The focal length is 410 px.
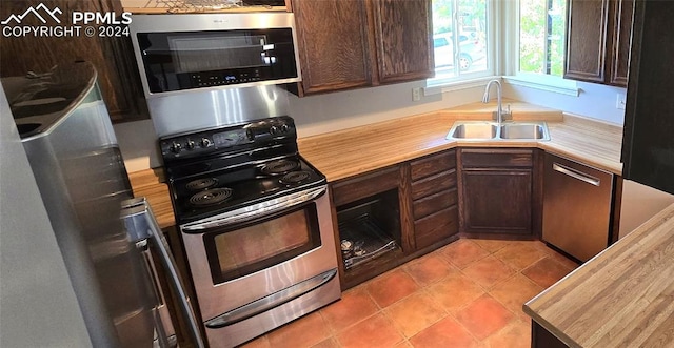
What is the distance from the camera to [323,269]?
2551 mm

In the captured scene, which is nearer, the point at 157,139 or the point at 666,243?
the point at 666,243

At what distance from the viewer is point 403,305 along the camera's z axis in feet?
8.50

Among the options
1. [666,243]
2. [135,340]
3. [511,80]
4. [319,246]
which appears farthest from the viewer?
[511,80]

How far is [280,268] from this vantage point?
2.37m

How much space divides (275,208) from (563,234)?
6.44 feet

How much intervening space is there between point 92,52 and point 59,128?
1655 mm

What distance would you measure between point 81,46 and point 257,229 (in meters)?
1.24

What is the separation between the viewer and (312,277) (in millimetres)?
2518

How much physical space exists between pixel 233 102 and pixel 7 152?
90.6 inches

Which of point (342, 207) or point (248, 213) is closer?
point (248, 213)

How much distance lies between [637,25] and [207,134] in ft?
7.67

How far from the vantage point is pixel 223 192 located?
89.8 inches

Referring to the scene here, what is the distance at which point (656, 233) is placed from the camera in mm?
1455

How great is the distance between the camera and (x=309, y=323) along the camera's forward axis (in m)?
2.52

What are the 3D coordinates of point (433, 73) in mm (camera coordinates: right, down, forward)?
(706, -741, 3014)

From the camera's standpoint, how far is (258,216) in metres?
2.21

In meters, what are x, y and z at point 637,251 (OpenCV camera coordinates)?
(1.00, 0.26, 1.37)

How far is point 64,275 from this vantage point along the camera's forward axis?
1.64 ft

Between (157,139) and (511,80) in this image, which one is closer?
(157,139)

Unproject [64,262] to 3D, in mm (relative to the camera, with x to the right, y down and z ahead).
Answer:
(-361, 117, 545)

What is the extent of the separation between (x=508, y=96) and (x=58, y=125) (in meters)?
3.74

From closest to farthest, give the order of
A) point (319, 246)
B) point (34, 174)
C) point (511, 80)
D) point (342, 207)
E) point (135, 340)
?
1. point (34, 174)
2. point (135, 340)
3. point (319, 246)
4. point (342, 207)
5. point (511, 80)
